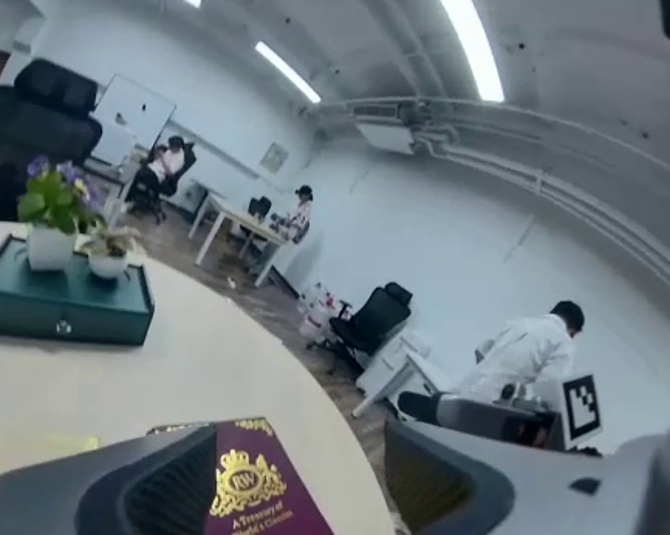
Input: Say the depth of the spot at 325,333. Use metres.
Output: The spot at 325,333 has a depth from the camera of 2.686 metres.
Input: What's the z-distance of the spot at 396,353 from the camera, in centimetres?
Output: The spot at 396,353 has a depth from the camera of 221.4 centimetres.
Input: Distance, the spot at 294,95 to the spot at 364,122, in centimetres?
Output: Straight-line distance, the spot at 294,95 to the spot at 364,122: 190.9 centimetres.
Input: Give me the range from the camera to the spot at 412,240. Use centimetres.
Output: Along the camera's viewing axis, the spot at 412,240 is 303.1 centimetres out.
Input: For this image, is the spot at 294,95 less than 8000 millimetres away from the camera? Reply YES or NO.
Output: YES
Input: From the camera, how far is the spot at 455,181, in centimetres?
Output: The depth of the spot at 455,181 is 298.3 centimetres.
